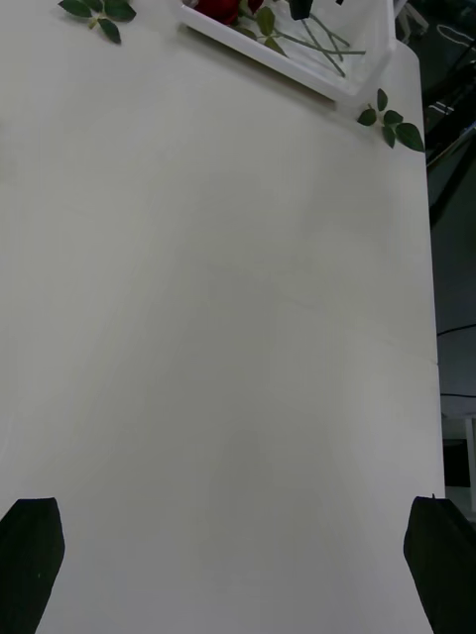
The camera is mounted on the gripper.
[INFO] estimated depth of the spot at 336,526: 0.366m
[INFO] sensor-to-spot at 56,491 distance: 0.301m
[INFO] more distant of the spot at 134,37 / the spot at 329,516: the spot at 134,37
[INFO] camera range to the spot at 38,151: 0.433m
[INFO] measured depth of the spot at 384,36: 0.656m
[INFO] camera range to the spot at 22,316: 0.350m
